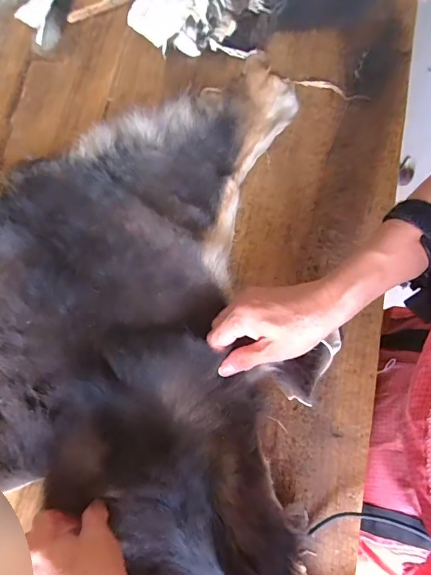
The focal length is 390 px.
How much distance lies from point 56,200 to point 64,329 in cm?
15.8

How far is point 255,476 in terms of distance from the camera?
1.152 feet

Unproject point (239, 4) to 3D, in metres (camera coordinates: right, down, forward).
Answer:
(0.025, -0.334, 0.533)

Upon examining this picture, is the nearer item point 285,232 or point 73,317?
point 73,317

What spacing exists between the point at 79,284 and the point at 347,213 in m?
0.322

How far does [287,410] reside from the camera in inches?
15.89

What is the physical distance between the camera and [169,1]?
530 millimetres

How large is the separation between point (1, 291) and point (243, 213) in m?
0.295

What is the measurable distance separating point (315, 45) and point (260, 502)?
0.557 m

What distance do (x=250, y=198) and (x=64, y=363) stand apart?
289mm

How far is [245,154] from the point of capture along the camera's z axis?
50.4 centimetres

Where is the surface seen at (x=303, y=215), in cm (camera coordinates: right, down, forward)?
(10.1, -8.0, 48.7)

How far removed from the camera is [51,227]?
1.502ft

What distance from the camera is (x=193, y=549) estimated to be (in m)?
0.337

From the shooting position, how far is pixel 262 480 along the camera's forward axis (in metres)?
0.353

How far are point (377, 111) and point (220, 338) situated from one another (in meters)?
0.359

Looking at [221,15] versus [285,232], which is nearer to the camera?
[285,232]

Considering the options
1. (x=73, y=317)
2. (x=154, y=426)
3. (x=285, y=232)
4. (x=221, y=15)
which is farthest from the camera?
(x=221, y=15)

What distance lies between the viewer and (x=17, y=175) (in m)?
0.481

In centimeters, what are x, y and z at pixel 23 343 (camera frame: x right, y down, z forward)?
(-21.3, 6.3, 41.2)

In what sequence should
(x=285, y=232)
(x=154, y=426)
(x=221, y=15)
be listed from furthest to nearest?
1. (x=221, y=15)
2. (x=285, y=232)
3. (x=154, y=426)

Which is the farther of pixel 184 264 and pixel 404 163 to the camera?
pixel 404 163

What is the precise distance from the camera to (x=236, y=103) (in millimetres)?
524
